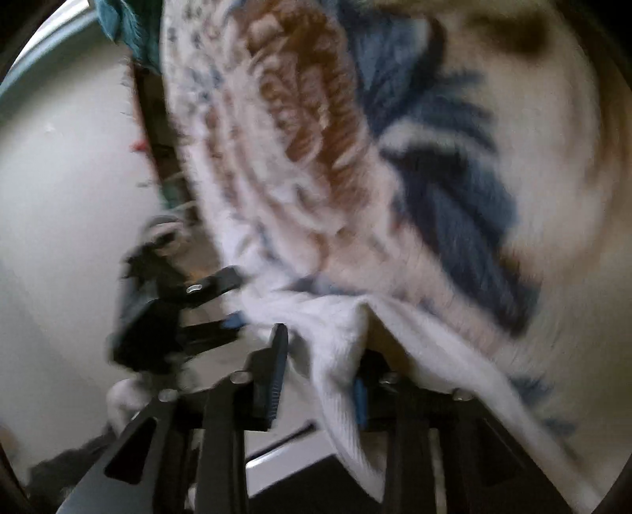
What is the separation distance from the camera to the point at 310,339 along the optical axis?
11.0 cm

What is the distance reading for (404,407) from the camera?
0.204 feet

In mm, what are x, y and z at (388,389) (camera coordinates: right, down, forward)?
(26, 40, 73)

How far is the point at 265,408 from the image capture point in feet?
0.22

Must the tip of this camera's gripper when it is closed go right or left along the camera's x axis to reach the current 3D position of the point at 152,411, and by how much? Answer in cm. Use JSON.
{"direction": "left", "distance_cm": 5.2}

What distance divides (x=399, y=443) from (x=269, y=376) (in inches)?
1.97

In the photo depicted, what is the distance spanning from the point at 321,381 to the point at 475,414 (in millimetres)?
61

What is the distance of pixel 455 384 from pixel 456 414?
0.051ft

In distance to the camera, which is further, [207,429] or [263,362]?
[263,362]

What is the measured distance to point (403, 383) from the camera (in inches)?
2.88

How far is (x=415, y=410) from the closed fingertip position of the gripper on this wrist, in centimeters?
7.6

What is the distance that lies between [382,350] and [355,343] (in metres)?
0.01

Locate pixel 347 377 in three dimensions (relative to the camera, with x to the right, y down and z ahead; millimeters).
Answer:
(14, 40, 87)

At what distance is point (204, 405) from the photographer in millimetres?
65

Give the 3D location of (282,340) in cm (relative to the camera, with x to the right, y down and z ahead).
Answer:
(-1.3, 3.1, 10.8)

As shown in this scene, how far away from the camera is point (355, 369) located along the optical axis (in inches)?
3.45

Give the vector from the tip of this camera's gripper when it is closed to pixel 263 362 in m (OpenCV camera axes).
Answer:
(-0.020, -0.001, -0.039)

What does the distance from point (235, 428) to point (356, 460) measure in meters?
0.06

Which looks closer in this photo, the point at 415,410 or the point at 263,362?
the point at 415,410

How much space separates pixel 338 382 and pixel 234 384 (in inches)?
1.56

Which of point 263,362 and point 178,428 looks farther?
point 263,362

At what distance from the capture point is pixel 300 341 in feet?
0.39

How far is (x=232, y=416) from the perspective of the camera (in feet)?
0.19

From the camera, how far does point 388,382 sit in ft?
0.25
